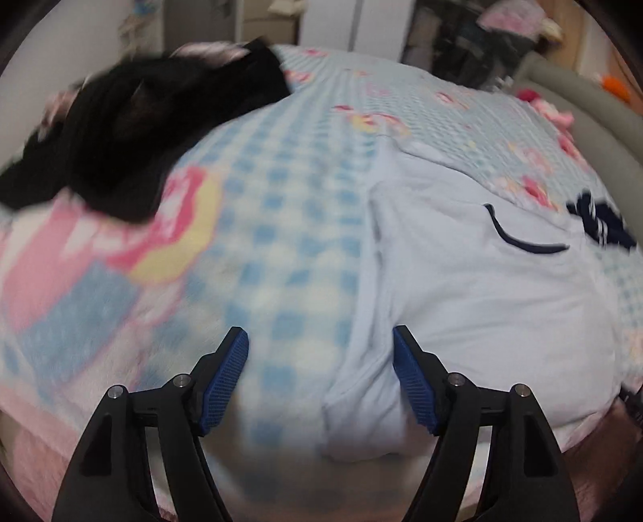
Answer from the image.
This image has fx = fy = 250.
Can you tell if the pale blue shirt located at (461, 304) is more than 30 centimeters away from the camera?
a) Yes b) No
b
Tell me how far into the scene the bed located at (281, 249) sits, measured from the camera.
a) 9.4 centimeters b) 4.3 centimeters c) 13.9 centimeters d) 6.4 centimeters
c
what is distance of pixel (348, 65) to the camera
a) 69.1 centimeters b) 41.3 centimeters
a
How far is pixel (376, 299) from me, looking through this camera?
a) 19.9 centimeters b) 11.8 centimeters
b
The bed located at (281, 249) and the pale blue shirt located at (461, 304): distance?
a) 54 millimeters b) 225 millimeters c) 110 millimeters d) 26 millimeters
c
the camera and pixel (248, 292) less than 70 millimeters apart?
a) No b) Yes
a
